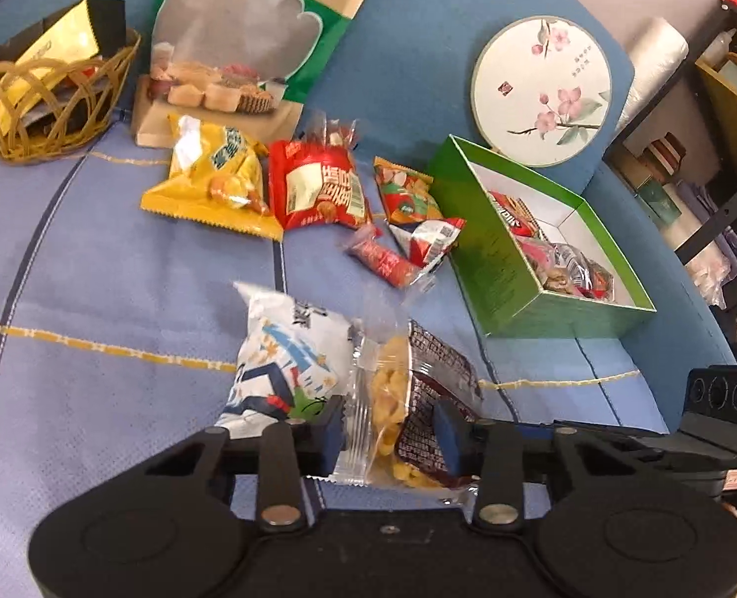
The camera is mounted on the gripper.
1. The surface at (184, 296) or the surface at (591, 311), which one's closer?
the surface at (184, 296)
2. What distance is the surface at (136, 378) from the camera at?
0.142 m
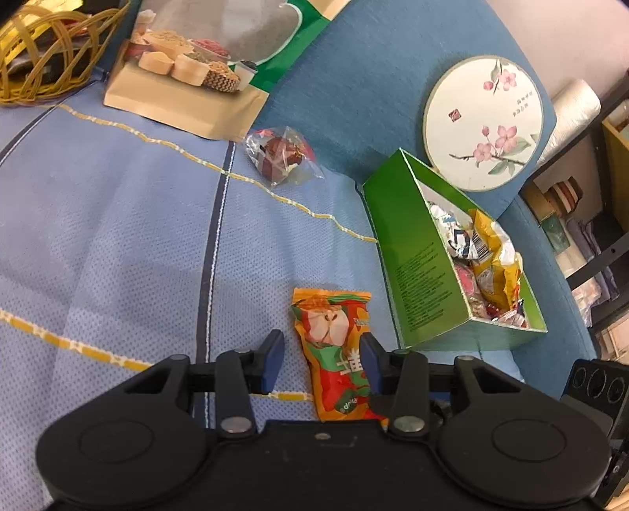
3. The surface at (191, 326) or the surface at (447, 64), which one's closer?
the surface at (191, 326)
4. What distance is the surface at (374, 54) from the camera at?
0.245 m
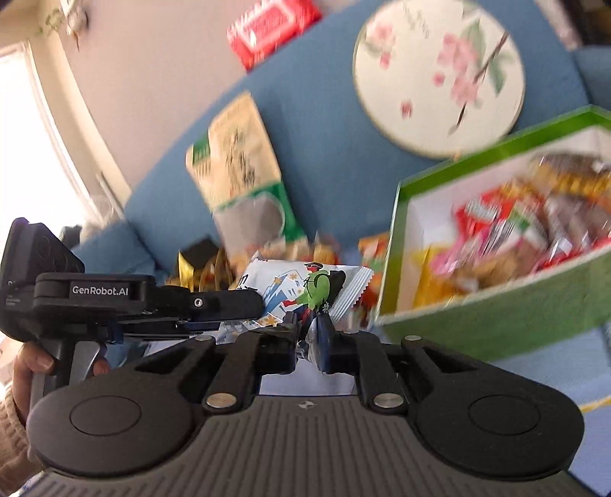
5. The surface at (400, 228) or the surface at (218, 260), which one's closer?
the surface at (400, 228)
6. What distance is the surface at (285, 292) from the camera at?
0.158 m
